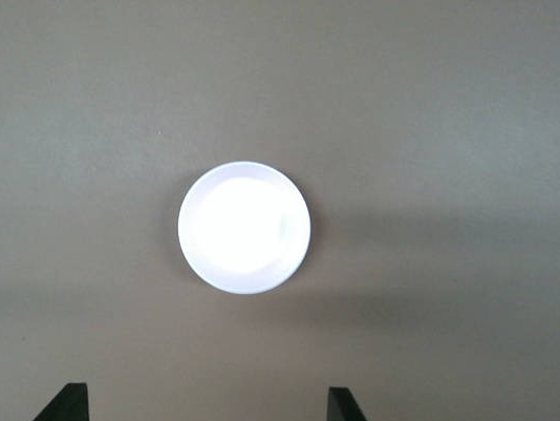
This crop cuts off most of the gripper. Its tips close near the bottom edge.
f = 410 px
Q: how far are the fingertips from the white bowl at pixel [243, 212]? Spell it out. Ten inches.
